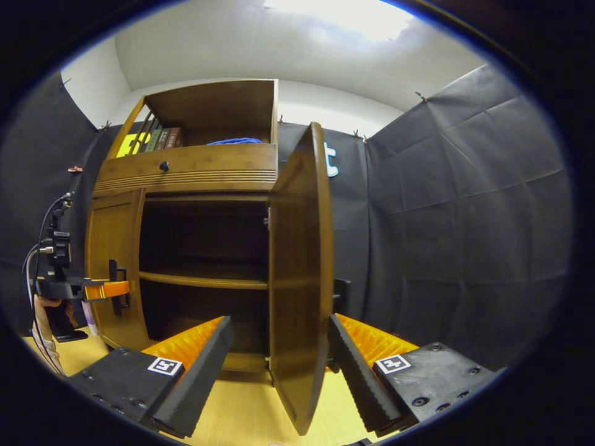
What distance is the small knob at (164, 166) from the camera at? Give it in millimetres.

Roughly 407 mm

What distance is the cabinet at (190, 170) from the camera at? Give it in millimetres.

Roughly 435 mm

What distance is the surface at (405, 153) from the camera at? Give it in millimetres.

Roughly 913 mm

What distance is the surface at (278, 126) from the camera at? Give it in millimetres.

Roughly 1227 mm

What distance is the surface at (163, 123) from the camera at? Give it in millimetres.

Roughly 733 mm

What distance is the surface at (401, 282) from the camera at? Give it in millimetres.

Roughly 872 mm

